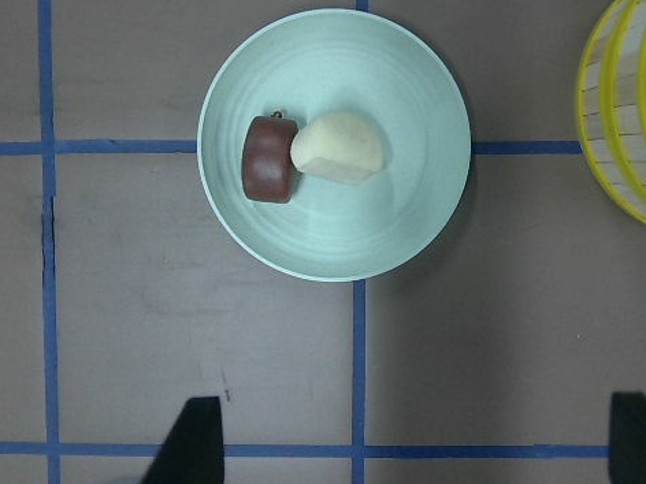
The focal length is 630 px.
how far and which way, in camera directions (left/right, up/down, forward/back), is the brown bun located at (x=270, y=159) from the cream bun located at (x=341, y=151)?
A) right 5.1 centimeters, down 0.5 centimeters, forward 1.4 centimeters
B) left 5.1 centimeters, down 0.5 centimeters, forward 1.4 centimeters
B)
In this gripper camera view, is the brown bun located at (x=270, y=159) narrow enough to fit between fingers that open to 1.6 centimeters?
A) No
B) Yes
A)
